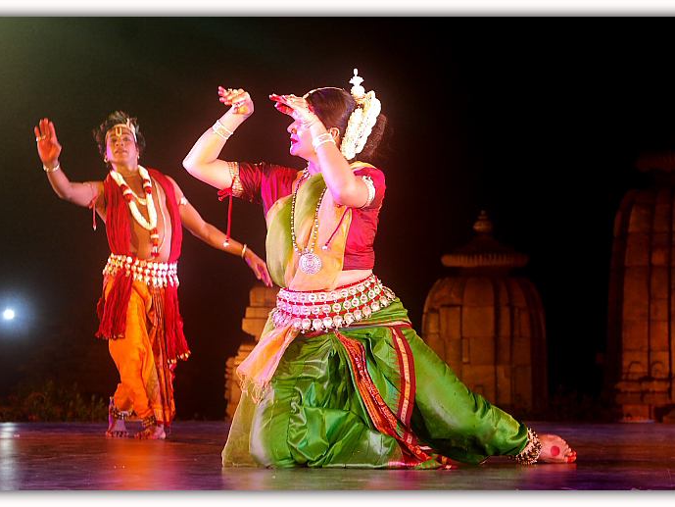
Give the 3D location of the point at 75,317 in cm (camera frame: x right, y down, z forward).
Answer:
(-137, 33, 671)

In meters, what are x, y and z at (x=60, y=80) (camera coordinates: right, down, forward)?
(-1.32, -0.82, 6.10)

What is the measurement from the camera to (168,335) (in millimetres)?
5867

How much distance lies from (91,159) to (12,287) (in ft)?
2.44

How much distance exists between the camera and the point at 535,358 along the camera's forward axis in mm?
7008

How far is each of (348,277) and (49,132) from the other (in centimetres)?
170

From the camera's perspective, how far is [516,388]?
275 inches

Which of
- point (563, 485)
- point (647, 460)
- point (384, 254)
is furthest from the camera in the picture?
point (384, 254)

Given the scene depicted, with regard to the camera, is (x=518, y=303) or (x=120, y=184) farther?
(x=518, y=303)

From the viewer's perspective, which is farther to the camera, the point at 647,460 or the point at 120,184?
the point at 120,184

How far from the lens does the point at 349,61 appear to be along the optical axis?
19.6ft

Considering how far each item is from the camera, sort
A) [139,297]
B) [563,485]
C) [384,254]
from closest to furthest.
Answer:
[563,485] < [139,297] < [384,254]

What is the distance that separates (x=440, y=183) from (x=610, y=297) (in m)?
1.25

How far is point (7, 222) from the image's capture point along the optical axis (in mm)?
6293

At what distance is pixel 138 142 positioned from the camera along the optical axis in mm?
5921

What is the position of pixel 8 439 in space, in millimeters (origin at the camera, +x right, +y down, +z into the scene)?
(-1416, 801, 5531)

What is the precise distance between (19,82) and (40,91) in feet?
0.41

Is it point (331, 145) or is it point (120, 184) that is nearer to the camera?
point (331, 145)

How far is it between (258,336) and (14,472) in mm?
2726

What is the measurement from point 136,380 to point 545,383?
2.39 metres

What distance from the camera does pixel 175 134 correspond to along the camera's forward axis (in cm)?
637

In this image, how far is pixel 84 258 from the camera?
6686 millimetres

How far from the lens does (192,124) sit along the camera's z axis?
6335mm
